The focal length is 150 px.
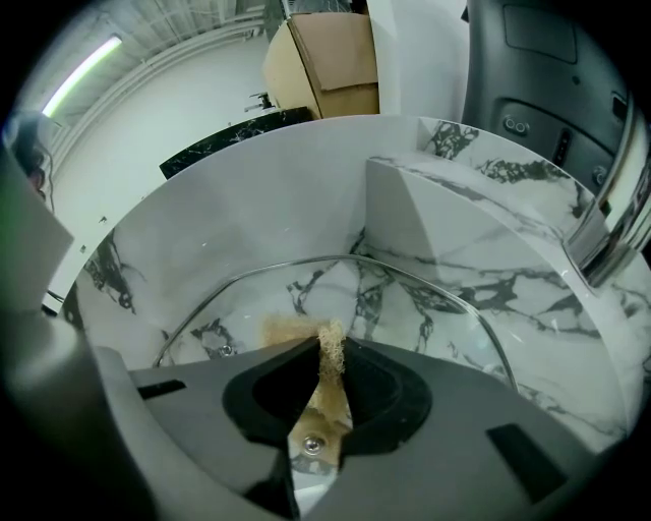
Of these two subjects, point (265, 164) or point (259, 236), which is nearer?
point (265, 164)

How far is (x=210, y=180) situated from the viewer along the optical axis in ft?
0.282

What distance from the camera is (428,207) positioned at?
0.331ft

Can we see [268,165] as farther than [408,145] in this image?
No

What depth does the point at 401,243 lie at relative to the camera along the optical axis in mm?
150

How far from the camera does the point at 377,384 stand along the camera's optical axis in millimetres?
62

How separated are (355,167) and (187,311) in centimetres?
25.1

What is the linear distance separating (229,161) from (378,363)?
15.4 cm

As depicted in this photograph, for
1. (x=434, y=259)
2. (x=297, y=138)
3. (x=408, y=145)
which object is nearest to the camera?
(x=297, y=138)

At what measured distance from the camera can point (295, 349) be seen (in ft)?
0.283

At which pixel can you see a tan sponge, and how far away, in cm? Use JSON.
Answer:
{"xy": [332, 345], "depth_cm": 10.0}

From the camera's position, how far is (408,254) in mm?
147

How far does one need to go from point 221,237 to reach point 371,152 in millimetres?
163

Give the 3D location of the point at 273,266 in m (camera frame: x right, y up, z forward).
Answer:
(-0.057, -0.004, 0.157)

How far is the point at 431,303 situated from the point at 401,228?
8.6 centimetres

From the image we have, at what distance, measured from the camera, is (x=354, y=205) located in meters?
0.168

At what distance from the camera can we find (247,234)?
13.0 cm

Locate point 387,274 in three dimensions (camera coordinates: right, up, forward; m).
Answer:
(0.079, -0.016, 0.195)
